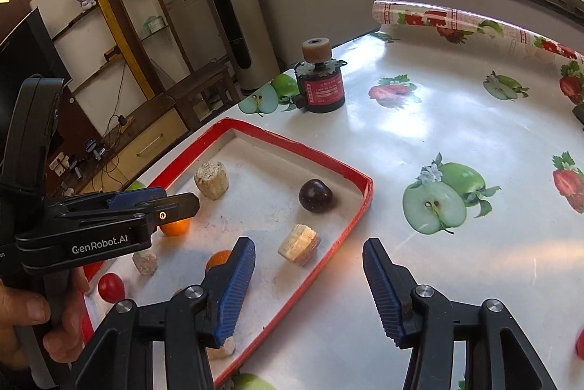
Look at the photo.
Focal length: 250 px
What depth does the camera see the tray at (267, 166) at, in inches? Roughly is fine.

10in or so.

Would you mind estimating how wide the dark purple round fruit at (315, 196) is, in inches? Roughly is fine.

That'd be about 1in.

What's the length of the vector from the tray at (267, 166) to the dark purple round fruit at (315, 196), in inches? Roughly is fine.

~3in

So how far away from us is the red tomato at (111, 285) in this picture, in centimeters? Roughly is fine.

It's 17cm away.

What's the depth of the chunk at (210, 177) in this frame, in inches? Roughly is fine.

Depth: 9in.

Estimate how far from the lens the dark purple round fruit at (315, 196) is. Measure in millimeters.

I'd estimate 206mm.

